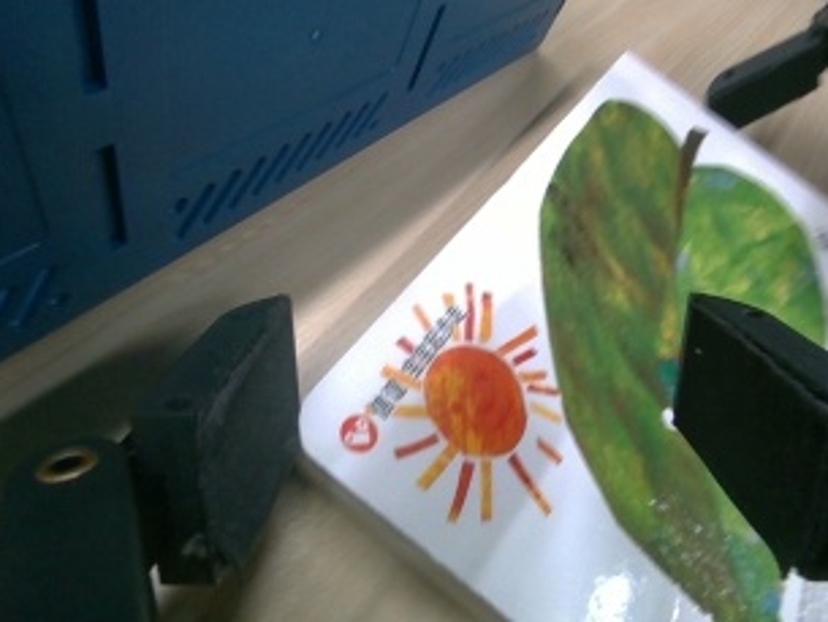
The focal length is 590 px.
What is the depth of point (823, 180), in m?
0.244
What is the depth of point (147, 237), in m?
0.109
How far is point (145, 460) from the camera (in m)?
0.063
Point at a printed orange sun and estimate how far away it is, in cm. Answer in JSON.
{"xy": [484, 392], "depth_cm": 12.4}
